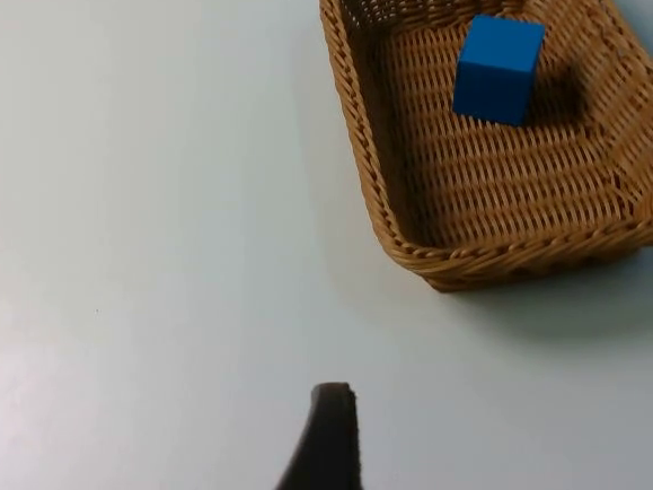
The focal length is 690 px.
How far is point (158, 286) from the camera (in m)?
0.466
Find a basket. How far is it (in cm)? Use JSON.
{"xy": [476, 202], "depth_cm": 46.4}
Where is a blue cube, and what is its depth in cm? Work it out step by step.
Pixel: (499, 55)
Edges: (485, 118), (507, 19)
Size in the image = sqrt((507 - 485)^2 + (118 - 19)^2) = 101 px
Real size: about 6.8 cm
Depth = focal length * real size / size in the image = 690 * 6.8 / 101 = 46.5 cm
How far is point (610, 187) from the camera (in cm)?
45.8
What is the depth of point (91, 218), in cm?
50.6
